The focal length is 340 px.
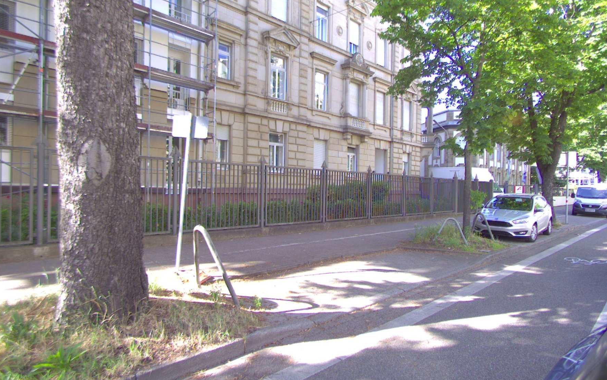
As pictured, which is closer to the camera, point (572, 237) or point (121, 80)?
point (121, 80)

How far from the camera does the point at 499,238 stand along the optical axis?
10939 millimetres

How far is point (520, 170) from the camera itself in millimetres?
44962

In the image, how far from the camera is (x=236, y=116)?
1585cm

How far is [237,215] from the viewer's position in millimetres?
9949

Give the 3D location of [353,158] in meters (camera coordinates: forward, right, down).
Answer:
(22.48, 3.30, -2.01)

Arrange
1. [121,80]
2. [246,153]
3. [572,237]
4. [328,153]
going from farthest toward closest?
[328,153]
[246,153]
[572,237]
[121,80]

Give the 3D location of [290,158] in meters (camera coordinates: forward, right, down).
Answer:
(17.87, -0.69, -1.58)

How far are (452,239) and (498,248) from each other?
1112mm

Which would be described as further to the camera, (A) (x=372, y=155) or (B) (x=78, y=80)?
(A) (x=372, y=155)

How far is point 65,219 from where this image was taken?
297 cm

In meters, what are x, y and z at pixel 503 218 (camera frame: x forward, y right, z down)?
(10.86, 6.32, 0.87)

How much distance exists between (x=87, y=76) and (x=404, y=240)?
842cm

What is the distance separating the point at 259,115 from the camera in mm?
16524

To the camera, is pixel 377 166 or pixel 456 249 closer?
pixel 456 249

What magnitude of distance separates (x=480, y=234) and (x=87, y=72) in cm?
1064

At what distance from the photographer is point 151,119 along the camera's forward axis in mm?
13221

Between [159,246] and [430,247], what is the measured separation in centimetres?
649

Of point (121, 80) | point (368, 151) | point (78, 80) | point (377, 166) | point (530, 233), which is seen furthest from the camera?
point (377, 166)

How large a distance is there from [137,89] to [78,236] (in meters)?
1.41

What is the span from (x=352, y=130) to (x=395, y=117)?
5452 mm

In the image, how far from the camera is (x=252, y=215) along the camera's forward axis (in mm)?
10148

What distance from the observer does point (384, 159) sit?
24776mm
